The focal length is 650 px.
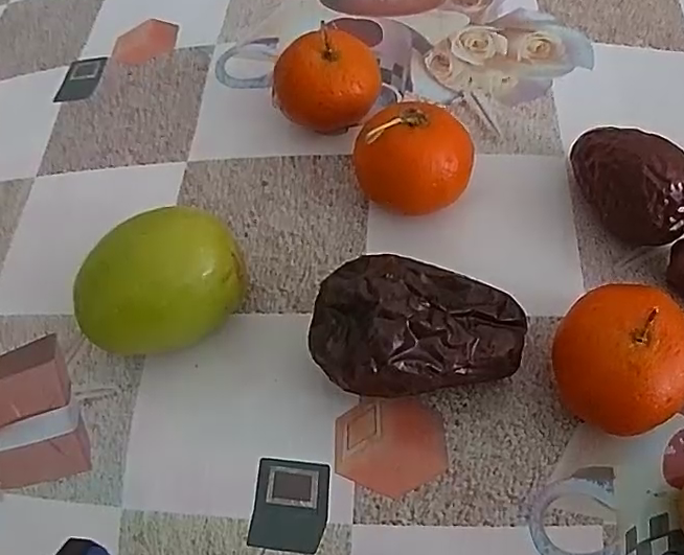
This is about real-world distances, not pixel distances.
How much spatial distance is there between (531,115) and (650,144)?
2.25 inches

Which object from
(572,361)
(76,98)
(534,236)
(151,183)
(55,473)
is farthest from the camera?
(76,98)

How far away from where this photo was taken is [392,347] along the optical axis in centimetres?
15.2

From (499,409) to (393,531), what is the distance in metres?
0.045

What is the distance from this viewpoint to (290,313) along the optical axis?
0.192 metres

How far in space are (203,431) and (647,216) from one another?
5.60 inches

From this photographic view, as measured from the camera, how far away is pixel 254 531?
0.160 meters

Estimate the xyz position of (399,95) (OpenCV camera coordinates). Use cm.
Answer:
(2.0, -6.8, 23.2)

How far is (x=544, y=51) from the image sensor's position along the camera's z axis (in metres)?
0.235

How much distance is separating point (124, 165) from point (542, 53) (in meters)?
0.166

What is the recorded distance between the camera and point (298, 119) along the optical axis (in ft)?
0.709

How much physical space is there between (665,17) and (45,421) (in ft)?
0.943

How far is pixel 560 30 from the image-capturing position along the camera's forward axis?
240 mm

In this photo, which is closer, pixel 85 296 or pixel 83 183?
pixel 85 296

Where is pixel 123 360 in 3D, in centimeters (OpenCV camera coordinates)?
(-6.8, 2.4, 19.1)

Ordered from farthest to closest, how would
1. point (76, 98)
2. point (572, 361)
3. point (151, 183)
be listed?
point (76, 98)
point (151, 183)
point (572, 361)

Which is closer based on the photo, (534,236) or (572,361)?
(572,361)

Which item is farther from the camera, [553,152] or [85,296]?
[553,152]

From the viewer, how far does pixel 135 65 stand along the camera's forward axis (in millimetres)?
257

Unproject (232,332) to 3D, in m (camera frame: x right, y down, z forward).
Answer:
(-0.033, 0.016, 0.191)

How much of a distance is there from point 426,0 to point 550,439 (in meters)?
0.188

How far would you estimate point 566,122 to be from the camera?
219 millimetres

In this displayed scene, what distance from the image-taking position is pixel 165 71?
0.826 ft
